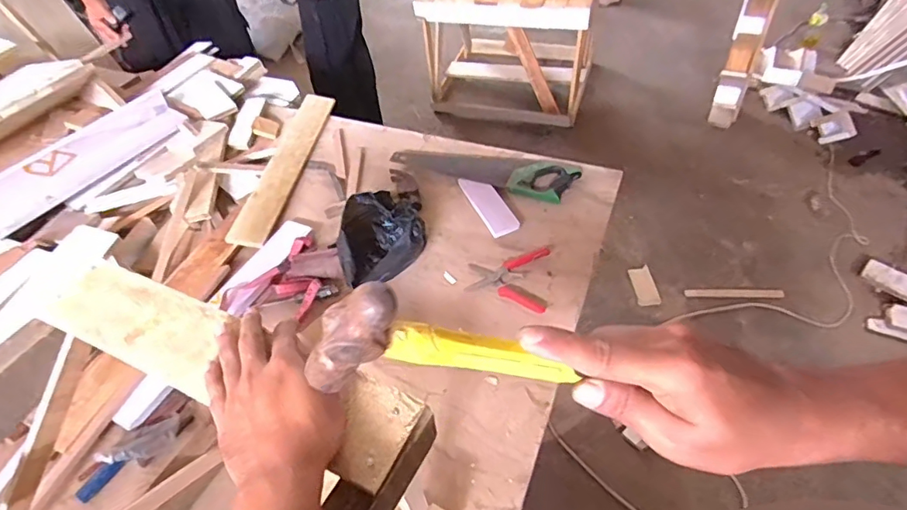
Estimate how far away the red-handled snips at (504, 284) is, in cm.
102.3
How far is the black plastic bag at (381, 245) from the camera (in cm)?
103.8
